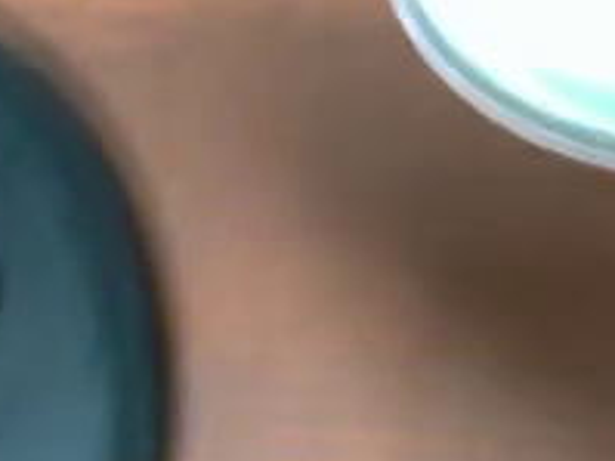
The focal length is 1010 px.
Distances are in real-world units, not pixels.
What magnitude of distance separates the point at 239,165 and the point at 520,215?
90 mm

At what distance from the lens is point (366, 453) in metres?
0.309

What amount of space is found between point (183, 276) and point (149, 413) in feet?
0.154

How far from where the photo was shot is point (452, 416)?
31.2 cm

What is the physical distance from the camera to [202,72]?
0.356 m

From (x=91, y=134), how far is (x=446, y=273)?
0.129 metres

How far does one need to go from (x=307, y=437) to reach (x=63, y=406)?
76 mm

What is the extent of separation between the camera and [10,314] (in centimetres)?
32.2

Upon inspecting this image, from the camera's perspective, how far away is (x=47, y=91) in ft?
1.166

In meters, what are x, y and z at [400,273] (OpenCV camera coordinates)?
(0.027, 0.013, 0.327)

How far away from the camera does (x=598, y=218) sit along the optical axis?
0.330m

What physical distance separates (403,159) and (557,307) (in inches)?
2.59

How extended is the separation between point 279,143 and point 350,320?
0.065 meters

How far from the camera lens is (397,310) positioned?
1.062ft

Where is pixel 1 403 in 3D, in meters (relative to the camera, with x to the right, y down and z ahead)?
(-0.098, 0.056, 0.313)

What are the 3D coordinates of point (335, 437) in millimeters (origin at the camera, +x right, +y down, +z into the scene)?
(7, 62, 311)

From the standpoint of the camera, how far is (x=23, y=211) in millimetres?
333

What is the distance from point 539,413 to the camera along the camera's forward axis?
311mm
